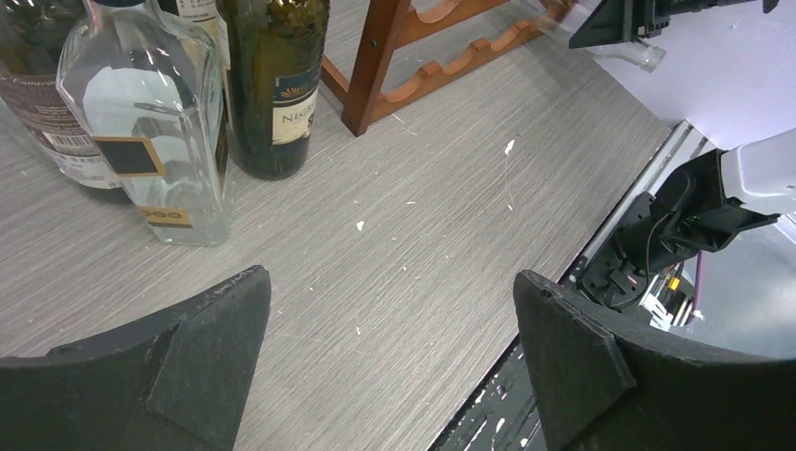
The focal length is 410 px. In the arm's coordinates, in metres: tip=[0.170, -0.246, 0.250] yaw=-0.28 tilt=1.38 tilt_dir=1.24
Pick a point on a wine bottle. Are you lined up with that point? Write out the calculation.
Wine bottle: pixel (274, 28)
Where the gripper would land if lowered straight down: (319, 374)
Error right in the picture ≈ -0.066 m
Error up in the picture ≈ 0.178 m
Picture right, in the arm's axes = (cos(yaw), sin(yaw)) = (cos(-0.28), sin(-0.28)) = (0.961, -0.276)
Picture up, in the arm's axes = (-sin(yaw), cos(yaw)) = (0.276, 0.961)
Move = error right × picture right + error up × picture up = -0.066 × (0.961, -0.276) + 0.178 × (0.276, 0.961) = (-0.014, 0.189) m
Goal = tip + move = (0.170, -0.246) + (-0.014, 0.189) = (0.156, -0.057) m
Distance to move = √((-0.014)² + 0.189²) = 0.190 m
Lined up (within 0.02 m)? 0.190 ≥ 0.02, so no
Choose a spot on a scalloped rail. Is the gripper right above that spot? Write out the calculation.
Scalloped rail: pixel (435, 75)
Where the gripper would land if lowered straight down: (319, 374)
Error right in the picture ≈ 0.103 m
Error up in the picture ≈ 0.341 m
Picture right, in the arm's axes = (cos(yaw), sin(yaw)) = (cos(-0.28), sin(-0.28)) = (0.961, -0.276)
Picture up, in the arm's axes = (-sin(yaw), cos(yaw)) = (0.276, 0.961)
Move = error right × picture right + error up × picture up = 0.103 × (0.961, -0.276) + 0.341 × (0.276, 0.961) = (0.193, 0.299) m
Goal = tip + move = (0.170, -0.246) + (0.193, 0.299) = (0.363, 0.053) m
Distance to move = √(0.193² + 0.299²) = 0.356 m
Lined up (within 0.02 m)? 0.356 ≥ 0.02, so no
